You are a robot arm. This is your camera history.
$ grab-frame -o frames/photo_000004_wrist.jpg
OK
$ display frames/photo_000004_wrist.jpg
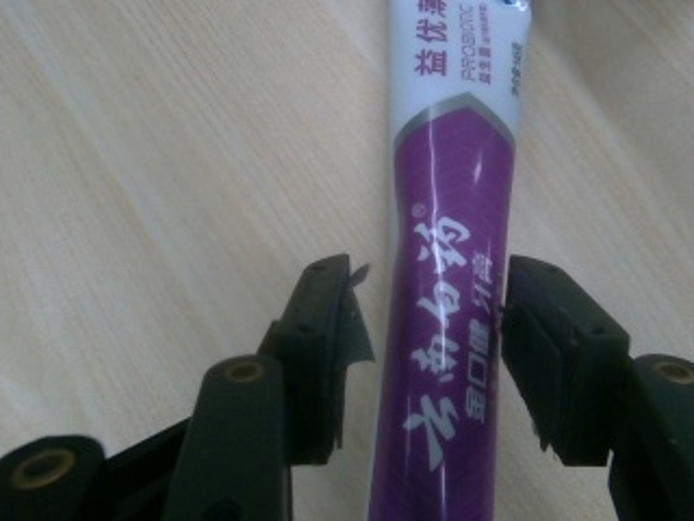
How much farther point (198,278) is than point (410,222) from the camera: 47 mm.
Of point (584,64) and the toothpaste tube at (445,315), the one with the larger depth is point (584,64).
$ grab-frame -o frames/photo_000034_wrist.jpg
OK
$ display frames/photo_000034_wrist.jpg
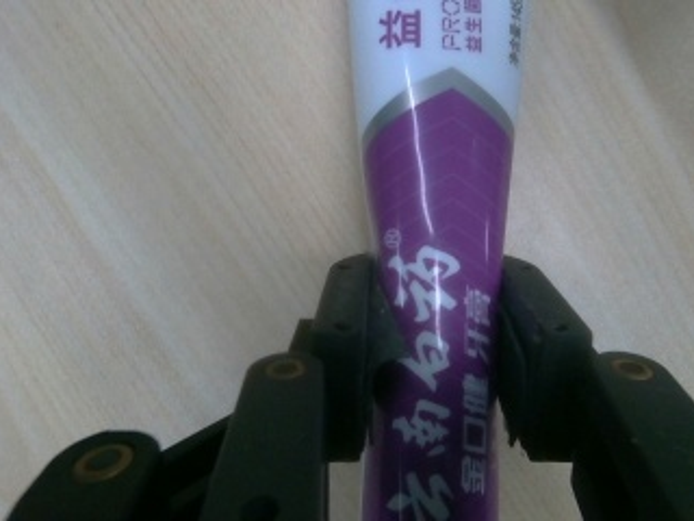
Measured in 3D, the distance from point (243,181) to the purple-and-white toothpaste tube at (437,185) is 54 mm.
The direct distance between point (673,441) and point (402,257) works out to 46 mm.
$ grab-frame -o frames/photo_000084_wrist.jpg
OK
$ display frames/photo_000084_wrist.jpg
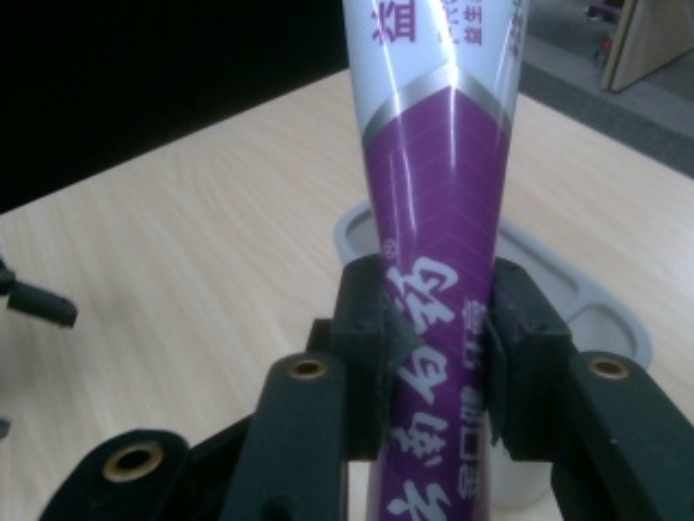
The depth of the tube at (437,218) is 80 mm.
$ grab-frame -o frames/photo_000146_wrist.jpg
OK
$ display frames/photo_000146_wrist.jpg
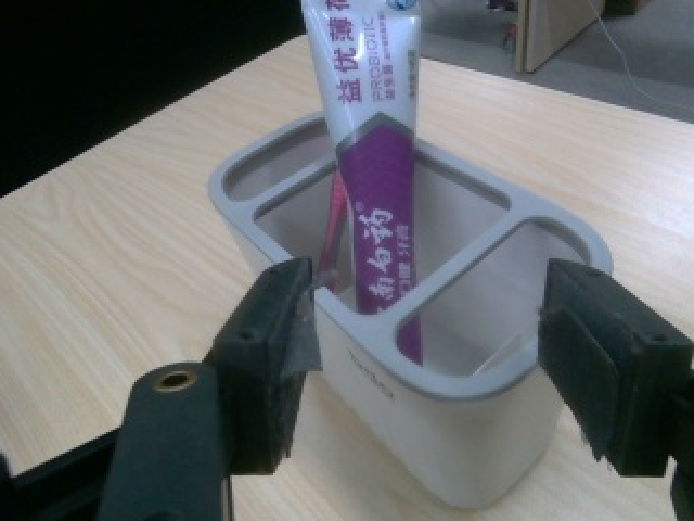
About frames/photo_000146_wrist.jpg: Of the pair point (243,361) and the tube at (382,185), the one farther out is the tube at (382,185).
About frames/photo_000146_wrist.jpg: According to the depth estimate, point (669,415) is 64 mm from the camera.
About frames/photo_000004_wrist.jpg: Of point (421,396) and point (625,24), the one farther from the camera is point (625,24).
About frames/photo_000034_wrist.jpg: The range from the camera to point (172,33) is 115 mm.
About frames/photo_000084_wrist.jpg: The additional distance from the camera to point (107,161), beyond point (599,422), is 582 mm.
